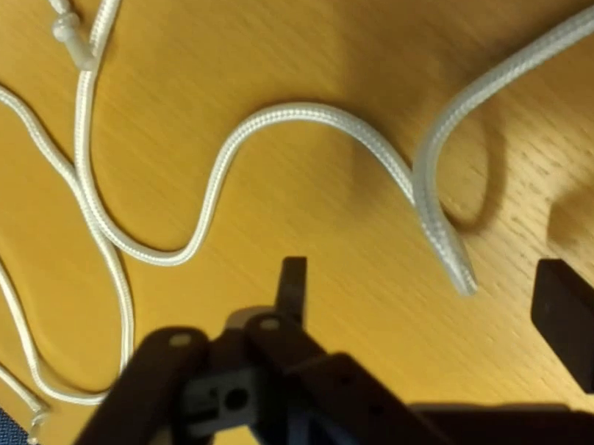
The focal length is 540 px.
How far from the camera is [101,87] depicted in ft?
0.771

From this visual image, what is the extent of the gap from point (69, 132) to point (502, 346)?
0.213m

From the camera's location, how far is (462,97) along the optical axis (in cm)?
16.2

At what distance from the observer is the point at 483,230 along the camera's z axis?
18.4 cm

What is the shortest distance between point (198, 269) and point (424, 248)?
0.382 feet

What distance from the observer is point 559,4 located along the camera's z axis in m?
0.140

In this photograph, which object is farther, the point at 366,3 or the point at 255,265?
the point at 255,265

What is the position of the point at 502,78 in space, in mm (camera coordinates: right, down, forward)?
(60, -42, 153)

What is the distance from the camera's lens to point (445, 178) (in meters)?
0.181

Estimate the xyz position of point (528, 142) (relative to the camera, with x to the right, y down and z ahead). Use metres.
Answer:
(0.071, -0.025, 0.162)

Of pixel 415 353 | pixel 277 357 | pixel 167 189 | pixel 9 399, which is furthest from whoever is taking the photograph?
pixel 9 399

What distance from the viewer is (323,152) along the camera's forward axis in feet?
0.650

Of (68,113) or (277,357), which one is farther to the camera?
(68,113)

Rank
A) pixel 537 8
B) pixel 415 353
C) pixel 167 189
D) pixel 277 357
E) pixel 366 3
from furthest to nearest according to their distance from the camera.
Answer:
pixel 167 189 → pixel 415 353 → pixel 366 3 → pixel 537 8 → pixel 277 357

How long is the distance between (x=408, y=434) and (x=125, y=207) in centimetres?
21.6

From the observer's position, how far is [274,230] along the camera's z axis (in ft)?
0.750

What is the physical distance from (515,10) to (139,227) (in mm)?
195

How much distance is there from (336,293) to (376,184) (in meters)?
0.058

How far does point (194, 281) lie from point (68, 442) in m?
0.259

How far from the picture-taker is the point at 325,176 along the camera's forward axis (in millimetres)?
203

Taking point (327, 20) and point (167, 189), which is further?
point (167, 189)

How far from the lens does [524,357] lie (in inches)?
7.94

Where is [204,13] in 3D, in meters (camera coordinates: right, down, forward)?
(-0.033, -0.075, 0.193)
